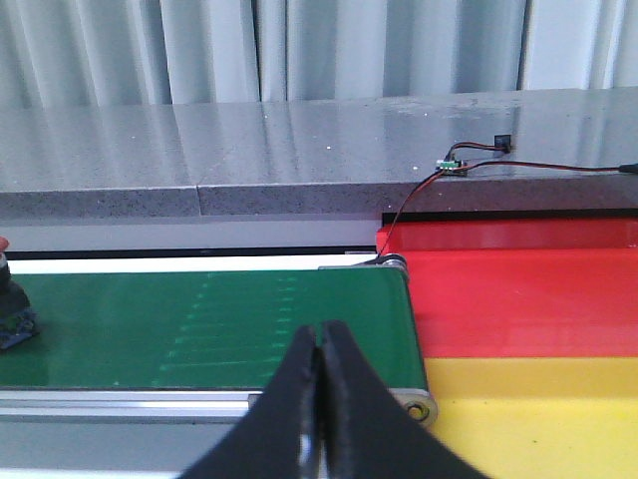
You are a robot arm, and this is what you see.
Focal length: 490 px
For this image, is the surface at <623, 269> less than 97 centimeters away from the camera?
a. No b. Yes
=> b
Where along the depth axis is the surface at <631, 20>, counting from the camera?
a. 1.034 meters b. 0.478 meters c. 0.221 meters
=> a
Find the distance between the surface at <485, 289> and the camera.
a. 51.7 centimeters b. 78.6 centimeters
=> a
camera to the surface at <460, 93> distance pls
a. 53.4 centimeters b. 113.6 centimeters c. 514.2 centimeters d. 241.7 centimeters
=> b
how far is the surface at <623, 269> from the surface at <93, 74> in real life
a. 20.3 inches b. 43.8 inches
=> b
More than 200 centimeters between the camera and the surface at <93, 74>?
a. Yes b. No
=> b
